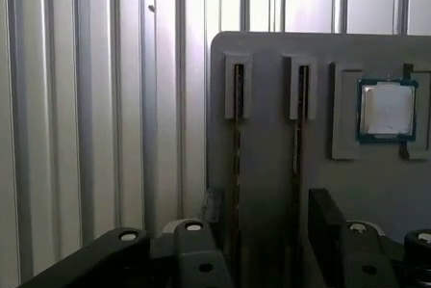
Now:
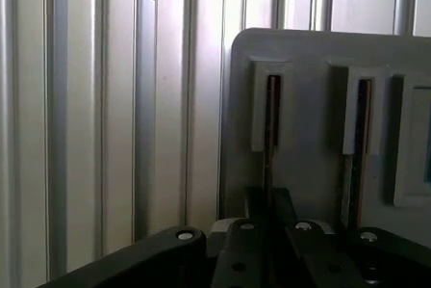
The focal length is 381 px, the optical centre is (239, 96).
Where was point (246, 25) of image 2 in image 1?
[222, 29]
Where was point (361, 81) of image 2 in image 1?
[300, 66]
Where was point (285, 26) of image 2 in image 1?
[250, 29]
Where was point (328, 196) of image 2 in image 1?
[285, 152]
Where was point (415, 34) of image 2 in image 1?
[348, 31]
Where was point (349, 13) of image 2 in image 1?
[298, 18]
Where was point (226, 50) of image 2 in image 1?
[208, 50]
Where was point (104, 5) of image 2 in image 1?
[116, 16]
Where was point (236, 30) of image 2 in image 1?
[214, 34]
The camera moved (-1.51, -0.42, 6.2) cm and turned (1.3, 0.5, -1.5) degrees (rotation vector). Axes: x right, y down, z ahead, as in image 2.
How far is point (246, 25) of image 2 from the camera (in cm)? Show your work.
Same point in image 1: (222, 29)
Lens distortion: small
With the camera's turn undone = (222, 29) rotated by (-1.3, -0.5, 1.5) degrees = (220, 37)
Disparity in x = 220 - 246 = -26 px
Pixels from centre = 220 - 239 = -19 px
Depth = (focal length * move right - pixels from centre * move ahead) / disparity = (381 * (-1.51) - (-19) * 6.2) / (-26) = (-575.31 - (-117.8)) / (-26) = -457.51 / (-26) = 17.6 cm
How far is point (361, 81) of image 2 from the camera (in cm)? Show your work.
Same point in image 1: (300, 66)
Lens distortion: small
With the camera's turn undone = (300, 66) rotated by (-1.3, -0.5, 1.5) degrees = (297, 76)
Disparity in x = 297 - 361 = -64 px
Pixels from centre = 297 - 239 = 58 px
Depth = (focal length * move right - pixels from centre * move ahead) / disparity = (381 * (-1.51) - 58 * 6.2) / (-64) = (-575.31 - 359.6) / (-64) = -934.91 / (-64) = 14.6 cm
